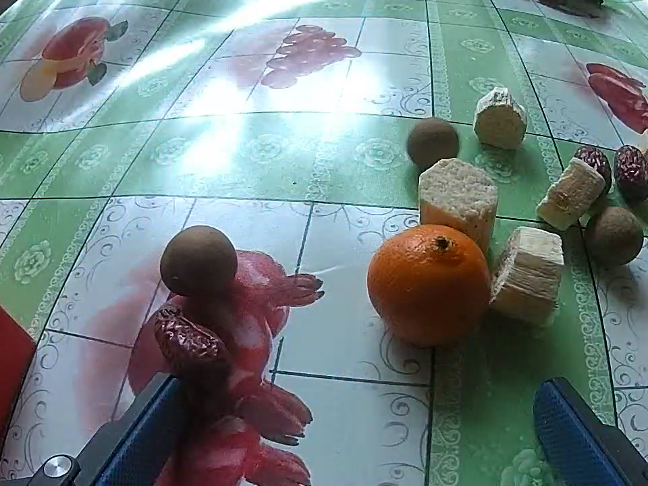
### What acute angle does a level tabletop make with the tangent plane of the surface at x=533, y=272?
~34°

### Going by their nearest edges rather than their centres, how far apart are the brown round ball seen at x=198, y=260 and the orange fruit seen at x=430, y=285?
~4.2 cm

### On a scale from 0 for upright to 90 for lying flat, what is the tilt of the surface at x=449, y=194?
~86°

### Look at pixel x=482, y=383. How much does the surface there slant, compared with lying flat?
~0°

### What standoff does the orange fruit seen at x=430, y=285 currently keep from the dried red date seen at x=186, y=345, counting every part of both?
~4.3 cm

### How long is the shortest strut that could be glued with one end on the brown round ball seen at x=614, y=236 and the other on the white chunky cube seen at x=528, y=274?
~2.9 cm

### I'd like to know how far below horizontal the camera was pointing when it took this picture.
~52°

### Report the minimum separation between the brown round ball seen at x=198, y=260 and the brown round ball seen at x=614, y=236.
~12.3 cm

